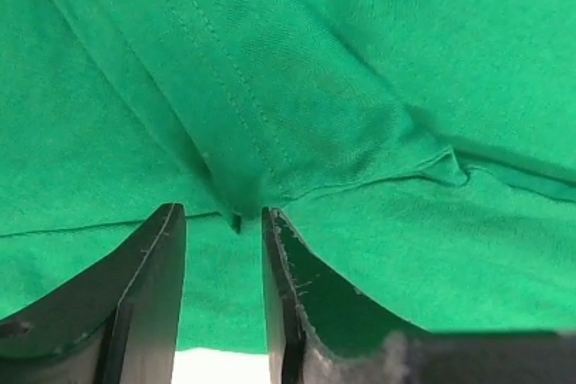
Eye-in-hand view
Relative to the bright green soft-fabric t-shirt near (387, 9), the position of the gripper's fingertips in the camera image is lower.
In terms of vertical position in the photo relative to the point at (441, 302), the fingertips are further up.
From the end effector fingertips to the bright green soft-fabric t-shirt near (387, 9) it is 2.9in.
